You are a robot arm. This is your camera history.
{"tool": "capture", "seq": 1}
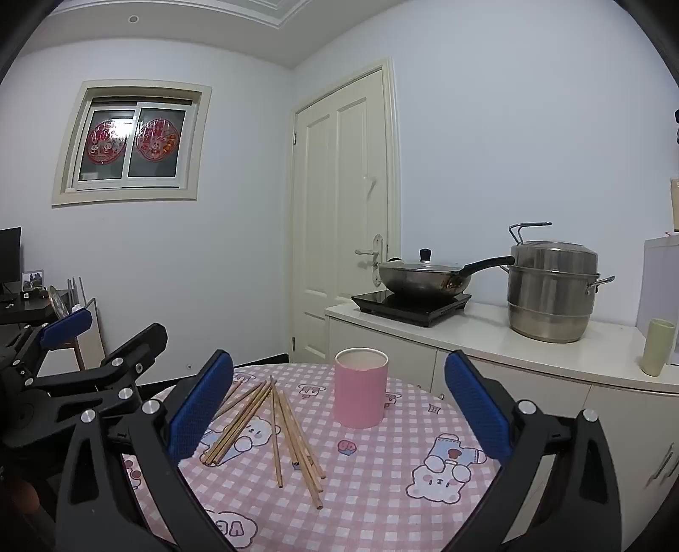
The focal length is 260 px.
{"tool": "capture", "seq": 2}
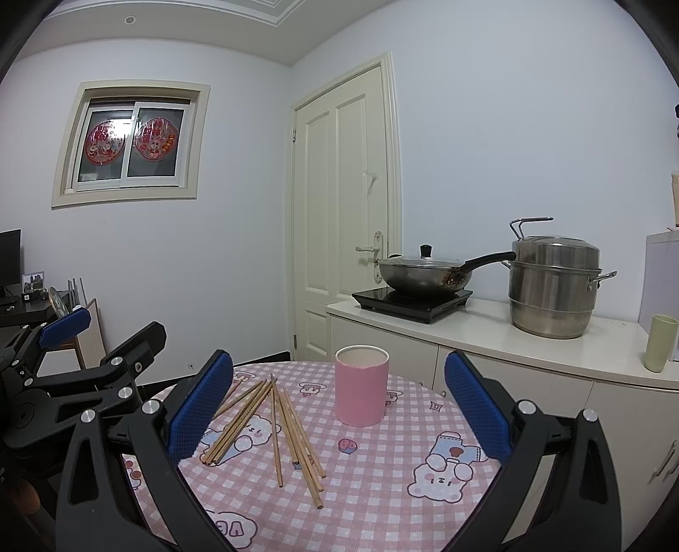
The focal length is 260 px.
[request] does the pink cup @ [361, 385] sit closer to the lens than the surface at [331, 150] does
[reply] yes
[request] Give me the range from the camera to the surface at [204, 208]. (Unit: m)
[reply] 1.482
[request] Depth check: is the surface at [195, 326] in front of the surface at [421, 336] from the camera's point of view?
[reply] no
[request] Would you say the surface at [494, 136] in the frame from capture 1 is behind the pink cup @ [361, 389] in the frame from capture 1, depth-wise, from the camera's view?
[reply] yes
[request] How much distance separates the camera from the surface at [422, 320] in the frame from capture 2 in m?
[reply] 0.652
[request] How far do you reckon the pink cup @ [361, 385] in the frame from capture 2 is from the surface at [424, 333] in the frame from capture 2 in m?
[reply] 0.294
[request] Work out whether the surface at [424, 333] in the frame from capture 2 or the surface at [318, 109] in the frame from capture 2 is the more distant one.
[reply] surface at [318, 109] in the frame from capture 2
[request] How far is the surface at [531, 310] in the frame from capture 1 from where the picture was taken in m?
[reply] 0.506
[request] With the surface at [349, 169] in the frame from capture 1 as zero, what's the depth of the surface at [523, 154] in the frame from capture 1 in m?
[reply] -0.662
